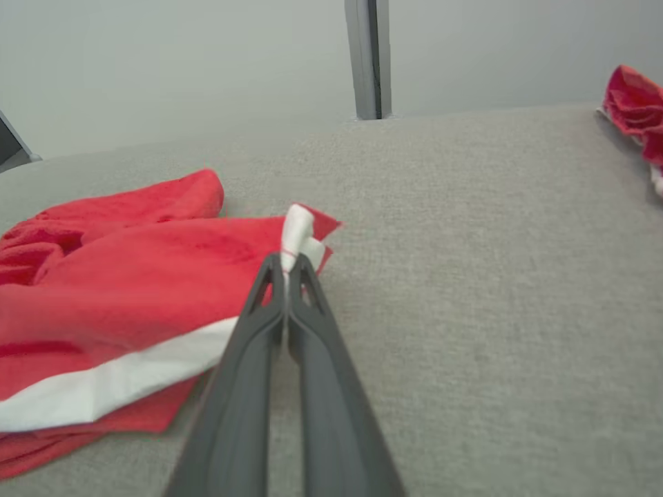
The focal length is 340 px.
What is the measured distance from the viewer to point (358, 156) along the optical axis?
28.7 cm

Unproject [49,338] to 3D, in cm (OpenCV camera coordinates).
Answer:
(-12.2, 3.9, 13.1)

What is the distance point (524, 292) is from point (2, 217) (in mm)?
475

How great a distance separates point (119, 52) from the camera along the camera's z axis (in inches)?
24.97

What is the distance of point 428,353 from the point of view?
14.9 centimetres

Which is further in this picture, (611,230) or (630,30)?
(630,30)

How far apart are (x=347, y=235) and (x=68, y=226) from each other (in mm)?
181

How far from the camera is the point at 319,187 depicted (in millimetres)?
256

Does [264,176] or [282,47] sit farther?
[282,47]

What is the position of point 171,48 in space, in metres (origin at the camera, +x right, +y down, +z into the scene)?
(-0.308, -0.388, 0.612)

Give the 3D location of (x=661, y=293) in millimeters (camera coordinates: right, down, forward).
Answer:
(142, 20, 157)

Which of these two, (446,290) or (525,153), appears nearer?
(446,290)

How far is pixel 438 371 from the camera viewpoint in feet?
0.469

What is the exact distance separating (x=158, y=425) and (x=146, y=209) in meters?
0.141

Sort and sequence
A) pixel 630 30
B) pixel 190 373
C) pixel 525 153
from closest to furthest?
pixel 190 373 < pixel 525 153 < pixel 630 30

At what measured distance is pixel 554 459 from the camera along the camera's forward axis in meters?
0.119

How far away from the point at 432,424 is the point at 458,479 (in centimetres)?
1.8

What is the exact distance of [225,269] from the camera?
0.486 feet

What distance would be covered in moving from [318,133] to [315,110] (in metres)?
0.332

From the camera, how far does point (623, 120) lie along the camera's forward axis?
0.249m

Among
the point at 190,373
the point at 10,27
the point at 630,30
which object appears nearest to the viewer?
the point at 190,373

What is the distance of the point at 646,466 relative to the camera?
0.114 meters

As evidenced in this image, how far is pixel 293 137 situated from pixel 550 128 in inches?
8.76
